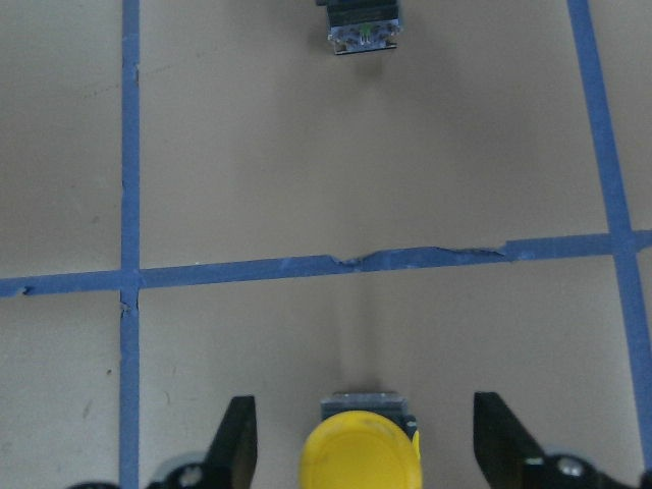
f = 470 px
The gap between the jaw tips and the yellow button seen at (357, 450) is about 2.0 cm.
